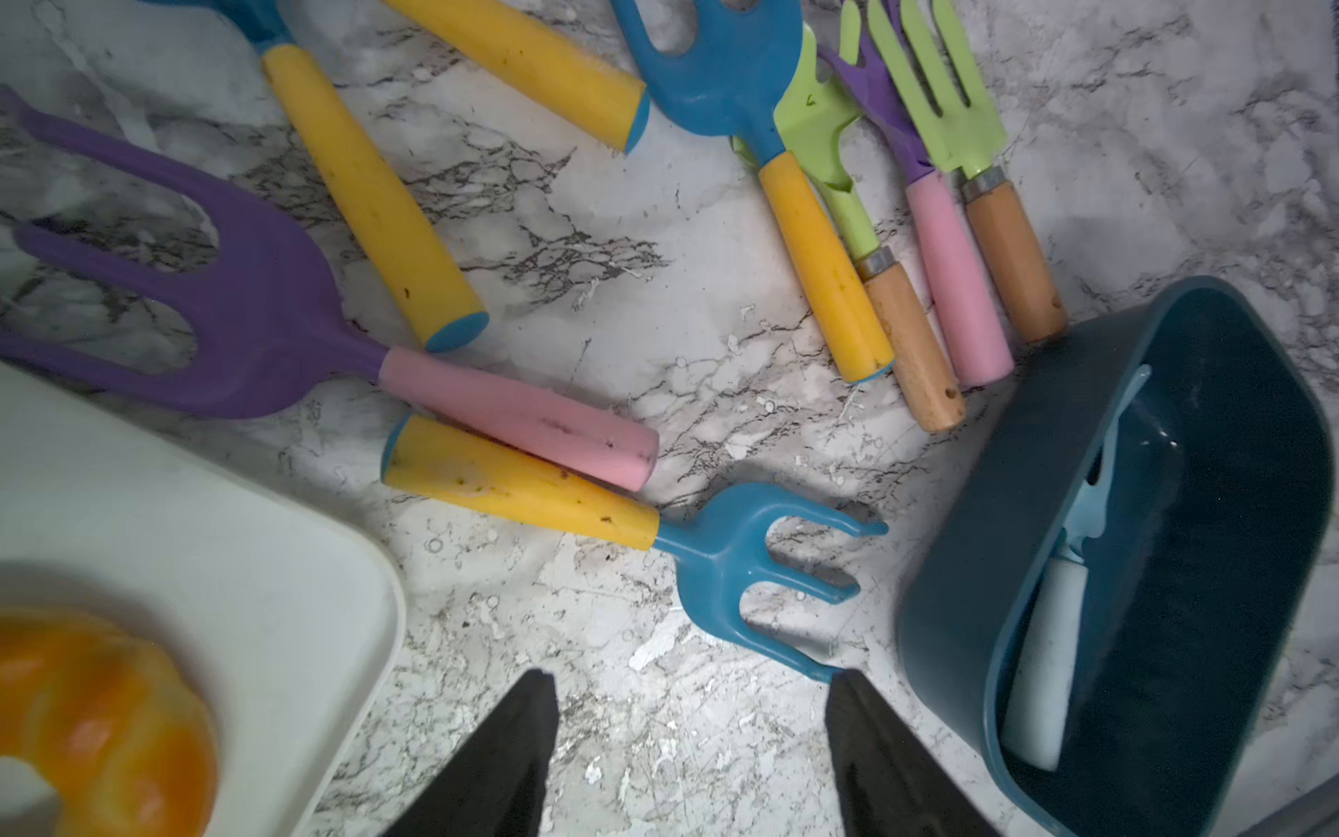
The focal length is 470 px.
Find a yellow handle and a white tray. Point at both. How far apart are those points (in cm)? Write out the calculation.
Yellow handle: pixel (434, 294), depth ≈ 16.2 cm
White tray: pixel (137, 536), depth ≈ 15.5 cm
Offset in the image plane ≈ 12.2 cm
Depth offset = 16.2 − 15.5 = 0.7 cm
Total distance = √(offset in the image plane² + depth offset²) = √(12.2² + 0.7²) = 12.2 cm
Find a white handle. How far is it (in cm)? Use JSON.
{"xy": [1043, 678], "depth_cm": 24.2}
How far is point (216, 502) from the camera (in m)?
0.161
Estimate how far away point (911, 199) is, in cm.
22.8
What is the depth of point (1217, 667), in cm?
24.2
